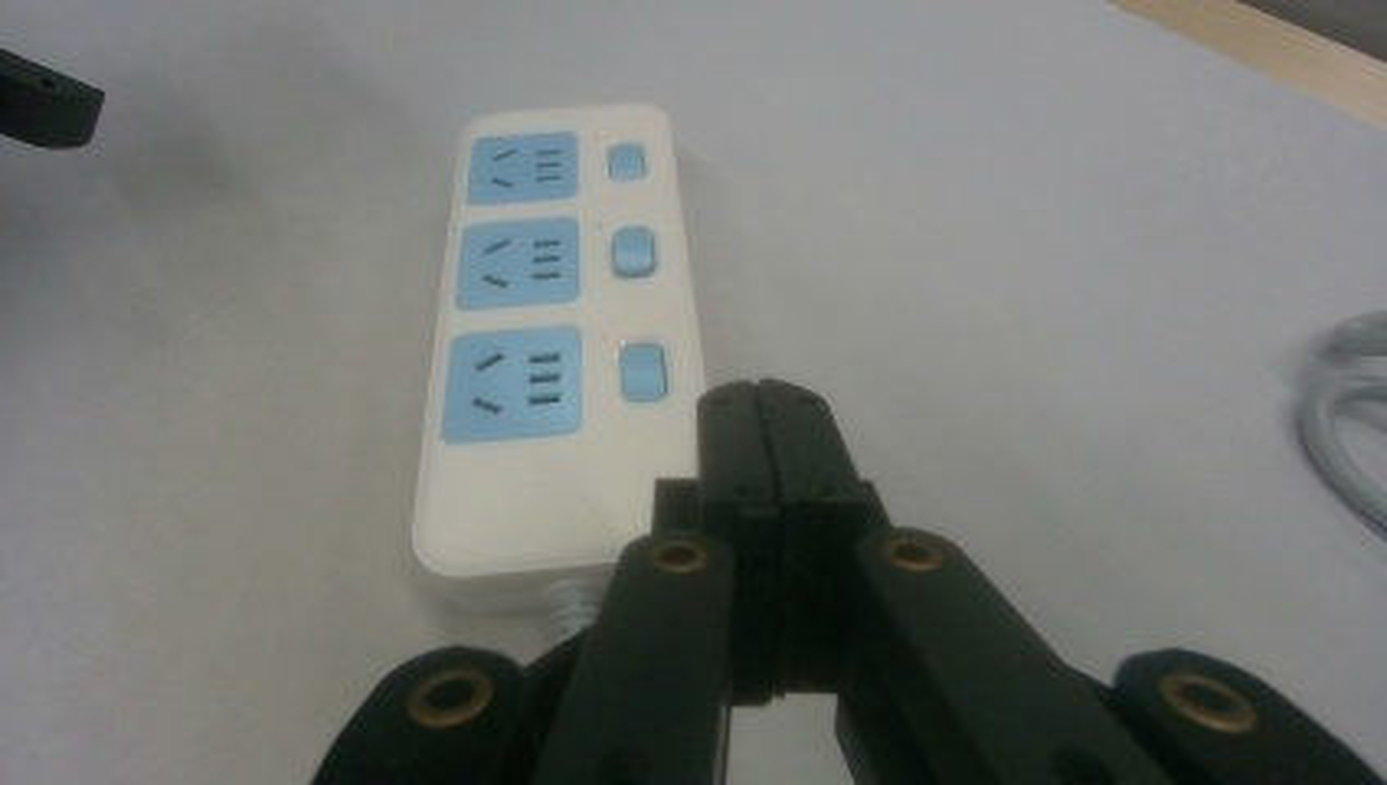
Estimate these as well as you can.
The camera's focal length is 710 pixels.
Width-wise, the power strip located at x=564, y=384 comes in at 7.0 cm.
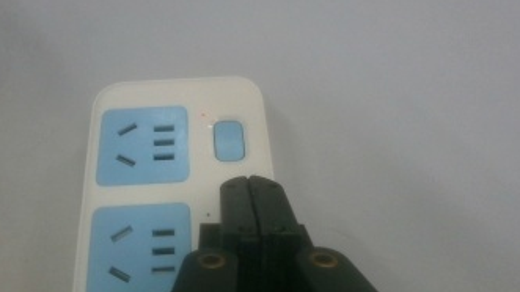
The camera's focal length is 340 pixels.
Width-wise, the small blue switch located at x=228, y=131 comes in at 1.2 cm.
